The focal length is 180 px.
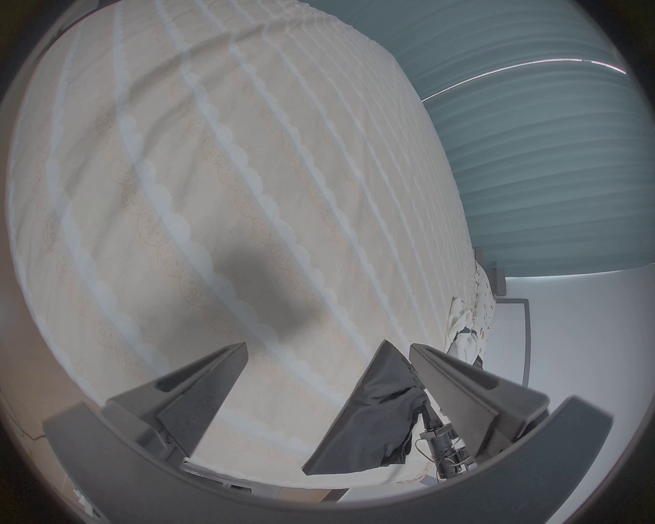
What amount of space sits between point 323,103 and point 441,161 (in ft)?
2.546

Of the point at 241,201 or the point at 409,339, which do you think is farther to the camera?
the point at 409,339

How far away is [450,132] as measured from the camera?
0.923 m

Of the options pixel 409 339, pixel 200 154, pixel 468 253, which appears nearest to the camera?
pixel 200 154

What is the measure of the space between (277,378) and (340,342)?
8.5cm

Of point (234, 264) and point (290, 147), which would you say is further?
point (290, 147)

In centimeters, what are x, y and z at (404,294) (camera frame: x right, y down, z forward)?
(14.5, 6.0, 30.7)

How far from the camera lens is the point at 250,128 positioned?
142 millimetres

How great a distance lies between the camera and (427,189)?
449 mm

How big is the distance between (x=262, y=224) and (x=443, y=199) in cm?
69.2

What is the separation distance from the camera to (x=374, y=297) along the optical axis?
24.8 centimetres

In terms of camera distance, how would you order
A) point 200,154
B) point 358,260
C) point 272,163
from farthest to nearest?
point 358,260 → point 272,163 → point 200,154

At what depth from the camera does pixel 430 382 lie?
69mm

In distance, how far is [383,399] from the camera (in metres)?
0.228

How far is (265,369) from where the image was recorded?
14.1 cm

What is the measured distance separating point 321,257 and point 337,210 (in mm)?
62

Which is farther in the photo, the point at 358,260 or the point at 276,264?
the point at 358,260

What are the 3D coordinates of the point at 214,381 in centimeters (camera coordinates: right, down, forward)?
(-4.9, 5.2, 6.0)

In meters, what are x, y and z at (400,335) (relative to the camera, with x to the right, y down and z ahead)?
(0.135, 0.135, 0.294)

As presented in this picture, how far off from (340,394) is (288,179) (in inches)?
10.37

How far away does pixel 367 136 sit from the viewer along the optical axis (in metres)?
0.269

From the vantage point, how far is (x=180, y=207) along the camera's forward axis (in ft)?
0.348

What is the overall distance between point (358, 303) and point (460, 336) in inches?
20.99
